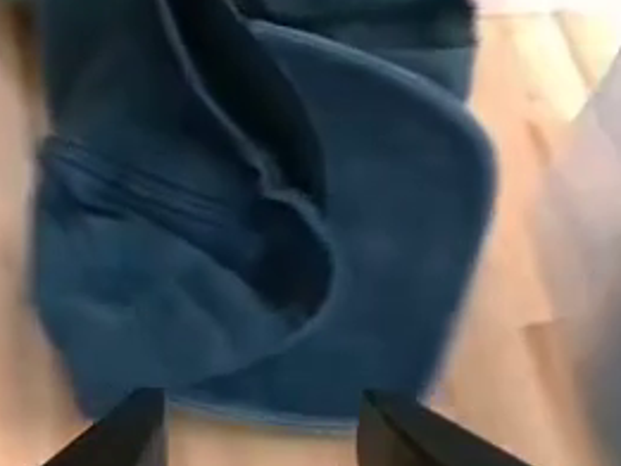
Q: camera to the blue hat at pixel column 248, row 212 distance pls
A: 14.5 inches from the camera.
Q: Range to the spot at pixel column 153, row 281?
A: Looks like 13.5 inches.
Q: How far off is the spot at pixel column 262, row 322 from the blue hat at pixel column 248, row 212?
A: 2.2 inches
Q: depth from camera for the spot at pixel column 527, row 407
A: 14.6 inches from the camera.
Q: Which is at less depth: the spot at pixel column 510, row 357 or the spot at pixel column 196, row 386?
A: Pretty sure it's the spot at pixel column 196, row 386.
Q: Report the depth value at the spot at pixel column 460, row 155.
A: The spot at pixel column 460, row 155 sits about 13.8 inches away.
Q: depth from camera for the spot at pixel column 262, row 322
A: The spot at pixel column 262, row 322 sits about 13.5 inches away.
